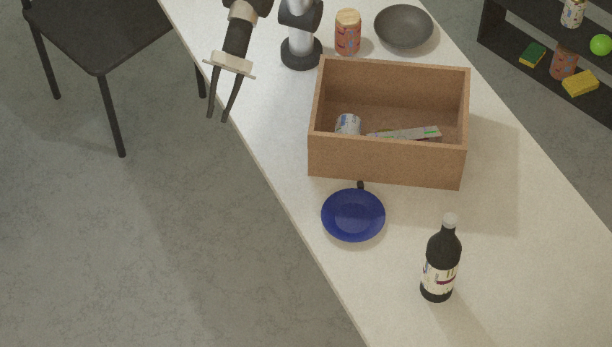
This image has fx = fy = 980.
the plate at (353, 215) depth (m):
2.40
the bottle at (441, 262) depth from viewpoint (m):
2.11
the jar at (347, 31) depth estimate (m):
2.62
pixel (302, 270) camera depth (m):
3.17
the bowl at (403, 26) camera depth (m):
2.77
pixel (439, 175) z distance from camera (m):
2.40
est. distance the bottle at (441, 262) to the bowl at (403, 26) (m):
0.89
